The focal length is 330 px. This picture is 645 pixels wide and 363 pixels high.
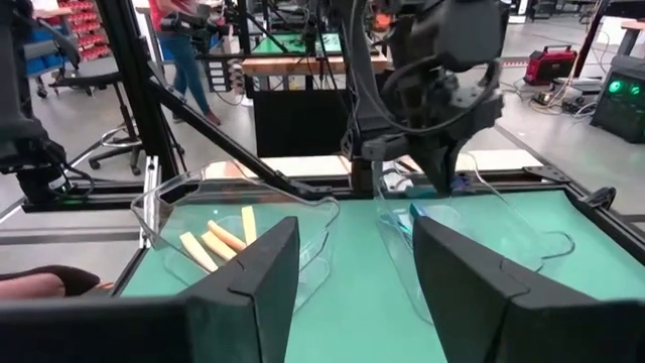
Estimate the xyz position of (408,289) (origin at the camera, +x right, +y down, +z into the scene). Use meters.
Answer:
(0.116, 0.144, 0.431)

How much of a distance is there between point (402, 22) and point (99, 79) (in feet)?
8.223

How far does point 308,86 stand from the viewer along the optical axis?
188.1 cm

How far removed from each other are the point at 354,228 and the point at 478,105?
28.6 centimetres

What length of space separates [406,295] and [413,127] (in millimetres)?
215

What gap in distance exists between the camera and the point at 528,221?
541mm

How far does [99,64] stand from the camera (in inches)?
97.46

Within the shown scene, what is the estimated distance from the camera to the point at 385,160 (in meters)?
0.360

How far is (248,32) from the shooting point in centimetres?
208.8

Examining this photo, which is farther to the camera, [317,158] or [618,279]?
[317,158]

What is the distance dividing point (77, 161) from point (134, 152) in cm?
47.2

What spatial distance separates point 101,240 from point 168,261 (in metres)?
1.713

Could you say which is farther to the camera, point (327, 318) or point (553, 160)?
point (553, 160)

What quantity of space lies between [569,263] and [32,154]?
0.871 metres

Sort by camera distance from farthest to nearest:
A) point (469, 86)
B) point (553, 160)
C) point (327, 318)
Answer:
point (553, 160) → point (327, 318) → point (469, 86)

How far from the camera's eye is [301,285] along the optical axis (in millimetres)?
441

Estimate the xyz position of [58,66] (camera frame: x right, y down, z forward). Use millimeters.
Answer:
(-2917, -1271, 3642)

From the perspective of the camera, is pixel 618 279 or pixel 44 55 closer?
pixel 618 279

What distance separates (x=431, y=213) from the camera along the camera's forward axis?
56.9cm

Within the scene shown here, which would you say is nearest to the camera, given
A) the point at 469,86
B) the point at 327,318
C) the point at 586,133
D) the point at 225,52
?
the point at 469,86

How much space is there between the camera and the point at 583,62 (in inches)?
135.44

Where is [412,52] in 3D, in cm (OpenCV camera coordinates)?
(9.7, -13.3, 34.4)

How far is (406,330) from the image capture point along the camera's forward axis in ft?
1.252
